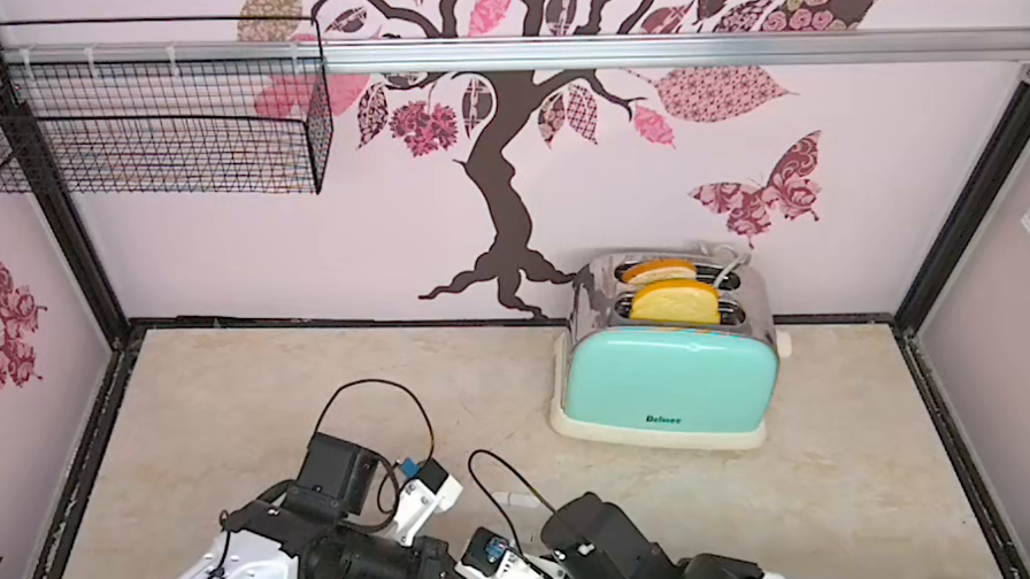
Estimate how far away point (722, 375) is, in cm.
99.4
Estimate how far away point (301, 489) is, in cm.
70.3
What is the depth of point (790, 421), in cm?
112.1
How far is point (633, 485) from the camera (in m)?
1.059
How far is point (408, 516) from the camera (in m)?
0.786
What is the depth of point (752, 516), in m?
1.031
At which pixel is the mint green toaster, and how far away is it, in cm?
(658, 354), 98.3 cm
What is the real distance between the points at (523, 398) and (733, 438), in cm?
28.1
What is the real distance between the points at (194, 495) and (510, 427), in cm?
41.5
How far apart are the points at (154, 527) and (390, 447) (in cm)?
30.7
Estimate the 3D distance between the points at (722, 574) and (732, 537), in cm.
41.6
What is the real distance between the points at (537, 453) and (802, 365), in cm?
41.7
